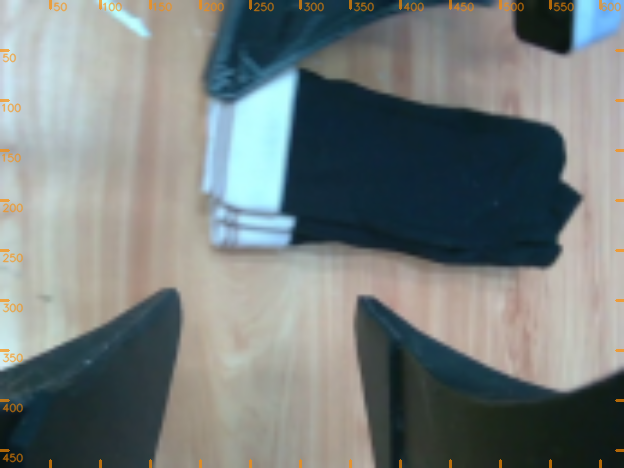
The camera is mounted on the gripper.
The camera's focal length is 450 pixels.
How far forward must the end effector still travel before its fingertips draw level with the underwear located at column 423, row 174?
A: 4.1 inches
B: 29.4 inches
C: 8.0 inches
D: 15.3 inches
A
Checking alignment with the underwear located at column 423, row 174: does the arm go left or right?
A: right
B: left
A
